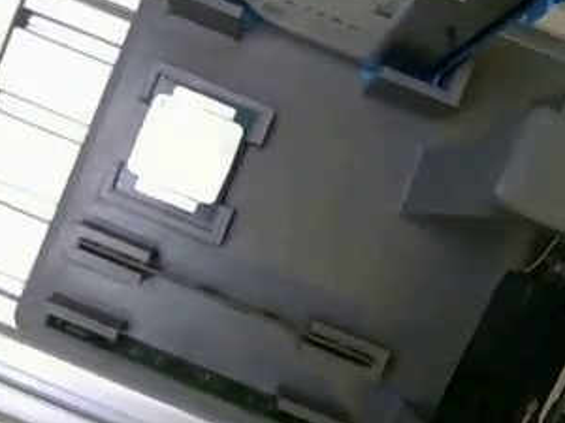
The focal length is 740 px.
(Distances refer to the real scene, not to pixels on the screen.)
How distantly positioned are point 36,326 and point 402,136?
18.8cm

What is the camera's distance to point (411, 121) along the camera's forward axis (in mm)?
343

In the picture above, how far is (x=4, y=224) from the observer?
1.099ft

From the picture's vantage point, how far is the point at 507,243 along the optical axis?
34.5cm

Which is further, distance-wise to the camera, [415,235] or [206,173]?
[415,235]

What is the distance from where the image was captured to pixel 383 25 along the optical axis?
0.926 feet

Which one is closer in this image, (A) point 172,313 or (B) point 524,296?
(B) point 524,296

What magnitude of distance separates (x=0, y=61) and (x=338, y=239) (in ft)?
0.582

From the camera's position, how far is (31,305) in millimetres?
330

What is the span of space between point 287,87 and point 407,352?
131 millimetres

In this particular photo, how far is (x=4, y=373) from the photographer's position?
33.6 cm

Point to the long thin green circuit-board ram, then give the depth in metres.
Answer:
(193, 375), 0.321 metres

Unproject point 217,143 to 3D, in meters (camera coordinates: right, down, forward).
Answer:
(-0.029, -0.029, 0.323)

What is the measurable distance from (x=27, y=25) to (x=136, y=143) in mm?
84

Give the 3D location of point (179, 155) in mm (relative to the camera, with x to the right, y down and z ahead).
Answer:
(-45, -24, 321)

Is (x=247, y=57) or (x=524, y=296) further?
(x=247, y=57)

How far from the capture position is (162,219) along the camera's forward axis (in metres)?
0.323

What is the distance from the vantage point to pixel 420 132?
0.344m
